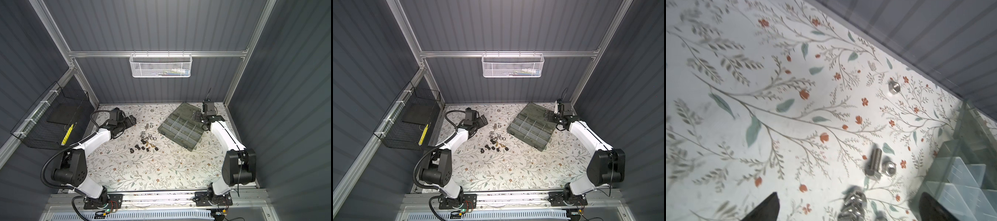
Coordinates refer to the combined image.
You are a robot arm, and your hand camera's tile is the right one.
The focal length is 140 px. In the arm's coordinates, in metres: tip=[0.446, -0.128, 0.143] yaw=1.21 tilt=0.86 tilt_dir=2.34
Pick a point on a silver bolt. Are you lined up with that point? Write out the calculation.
Silver bolt: pixel (874, 166)
Going straight down, the gripper lands at: (807, 183)
Gap right in the image ≈ 0.107 m
Gap up in the image ≈ 0.020 m
Image right, in the arm's axes = (cos(yaw), sin(yaw)) = (cos(1.21), sin(1.21)) = (0.353, 0.936)
Image up, in the arm's axes = (-sin(yaw), cos(yaw)) = (-0.936, 0.353)
Move = gap right * image right + gap up * image up = 0.107 * (0.353, 0.936) + 0.020 * (-0.936, 0.353) = (0.019, 0.107) m
Target = tip + move = (0.446, -0.128) + (0.019, 0.107) = (0.465, -0.021) m
Length of the move = sqrt(0.019^2 + 0.107^2) = 0.109 m
Lined up (within 0.02 m)? 0.109 >= 0.02, so no
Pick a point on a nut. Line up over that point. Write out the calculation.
Nut: pixel (888, 168)
Going straight down, the gripper lands at: (807, 183)
Gap right in the image ≈ 0.140 m
Gap up in the image ≈ 0.017 m
Image right, in the arm's axes = (cos(yaw), sin(yaw)) = (cos(1.21), sin(1.21)) = (0.353, 0.936)
Image up, in the arm's axes = (-sin(yaw), cos(yaw)) = (-0.936, 0.353)
Move = gap right * image right + gap up * image up = 0.140 * (0.353, 0.936) + 0.017 * (-0.936, 0.353) = (0.034, 0.137) m
Target = tip + move = (0.446, -0.128) + (0.034, 0.137) = (0.480, 0.009) m
Length of the move = sqrt(0.034^2 + 0.137^2) = 0.141 m
Lined up before moving (within 0.02 m)? 0.141 >= 0.02, so no
